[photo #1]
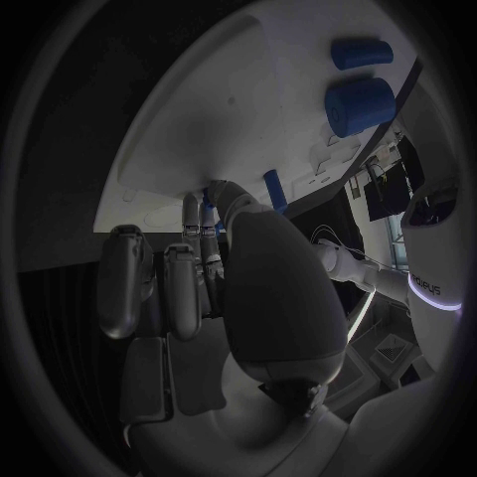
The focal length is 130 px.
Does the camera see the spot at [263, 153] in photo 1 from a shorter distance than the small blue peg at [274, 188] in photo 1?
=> Yes.
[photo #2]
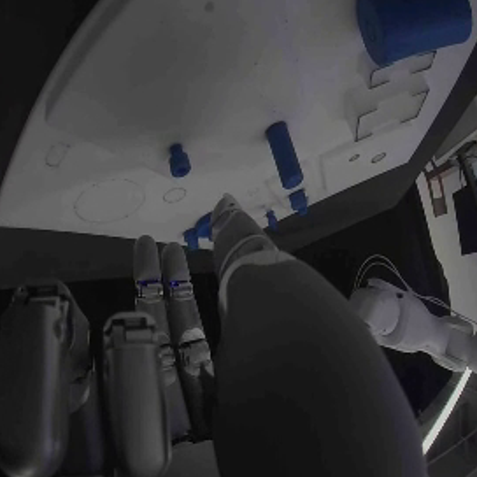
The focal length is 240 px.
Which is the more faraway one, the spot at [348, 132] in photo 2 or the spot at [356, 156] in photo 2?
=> The spot at [356, 156] in photo 2.
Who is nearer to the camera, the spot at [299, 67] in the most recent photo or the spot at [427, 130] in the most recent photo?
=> The spot at [299, 67] in the most recent photo.
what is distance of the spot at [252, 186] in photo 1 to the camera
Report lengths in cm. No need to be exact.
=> About 16 cm.
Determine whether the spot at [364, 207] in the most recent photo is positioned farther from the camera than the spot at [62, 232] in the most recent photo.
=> Yes.
